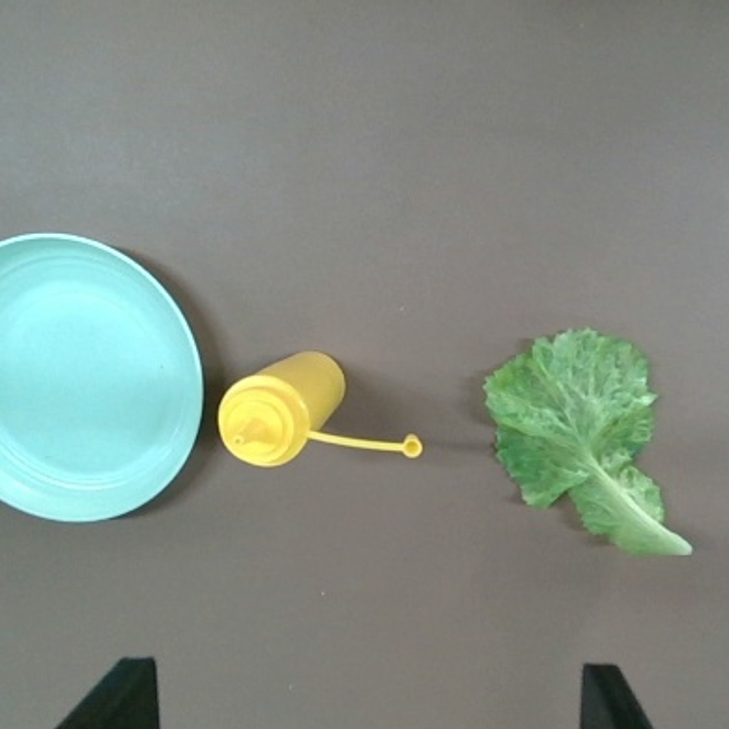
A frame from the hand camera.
If the arm must stay on the far side of the green lettuce leaf from the yellow squeeze bottle at (275, 412), which side of the green lettuce leaf should it be on, right or left?
right
To find the mint-green plate at (58, 356) in a copy of this photo flipped top-to-bottom, should you look on the left or right?
left
Would a gripper entering from the left border of the photo reach the mint-green plate at (58, 356) sooner than one entering from the right border?
yes
Is the pixel column number of the green lettuce leaf lower than that of the image's centre column?
no
